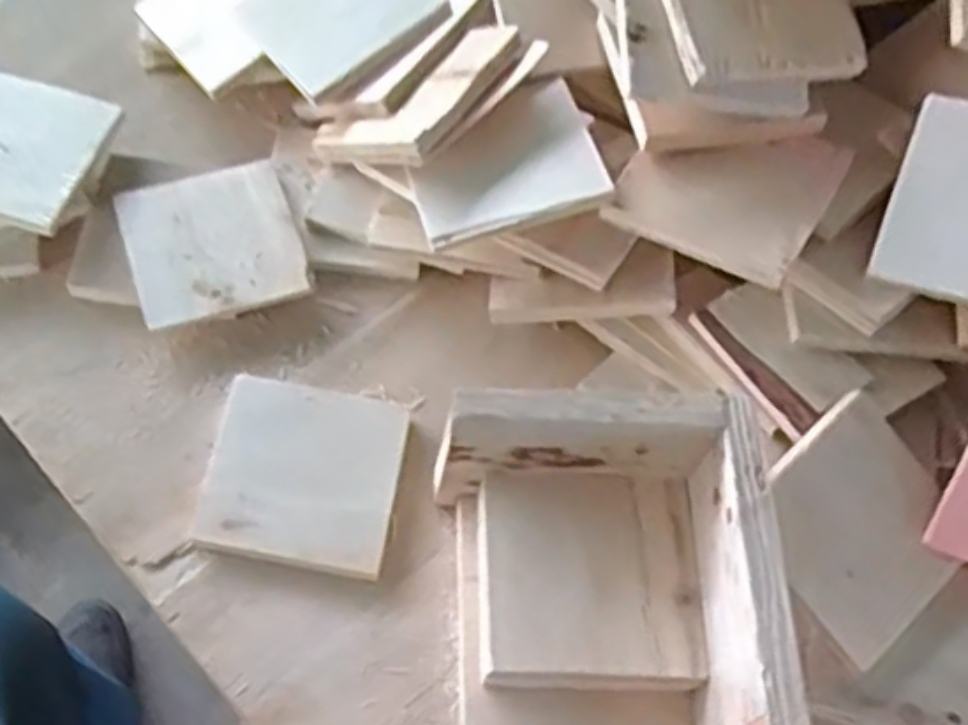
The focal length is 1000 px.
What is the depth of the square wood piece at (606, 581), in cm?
45.0
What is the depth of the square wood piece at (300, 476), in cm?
50.4
